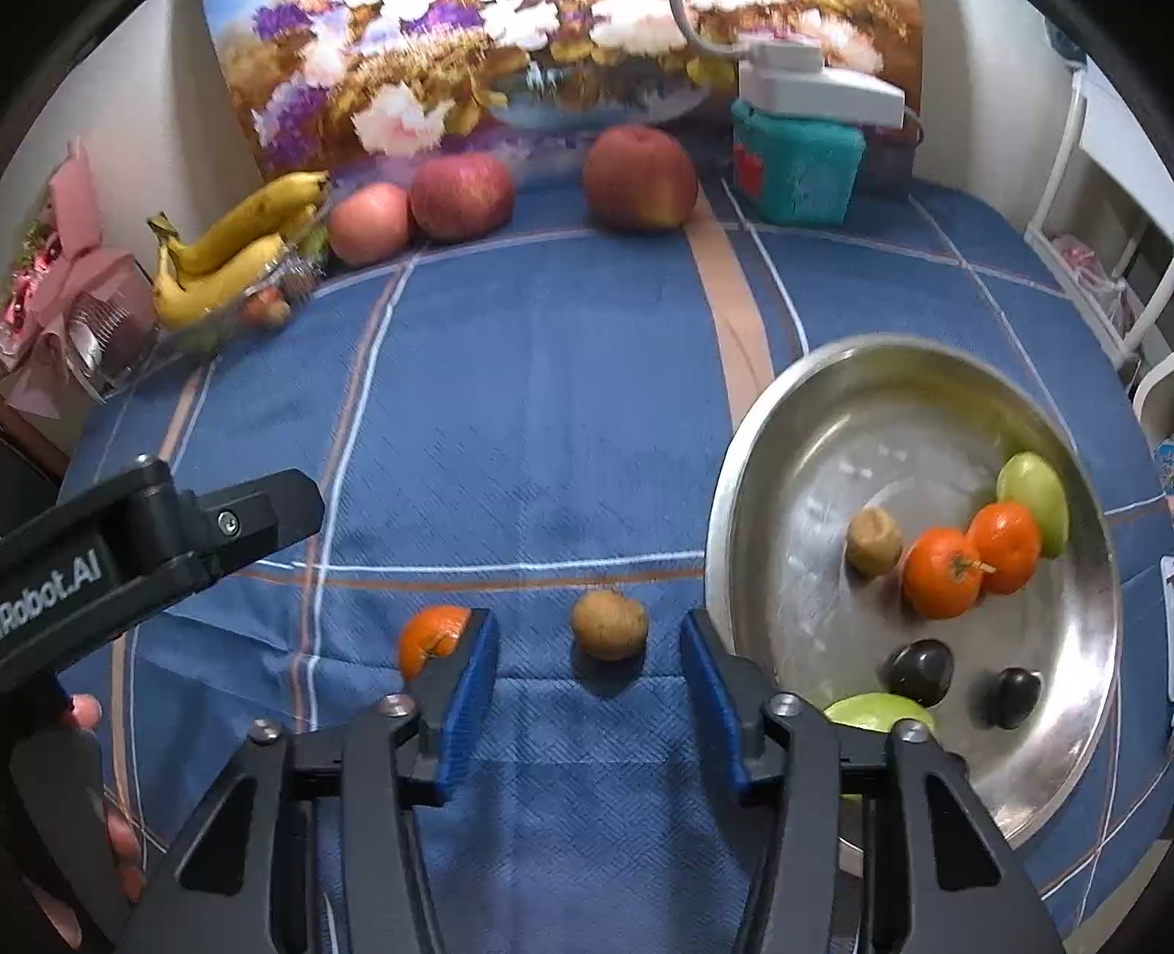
The brown kiwi is approximately 1.0 in in width.
The range from the camera to the brown kiwi is 5.7 in.
The teal box appears at a camera distance of 8.2 in.
The range from the camera to the steel bowl is 5.8 in.
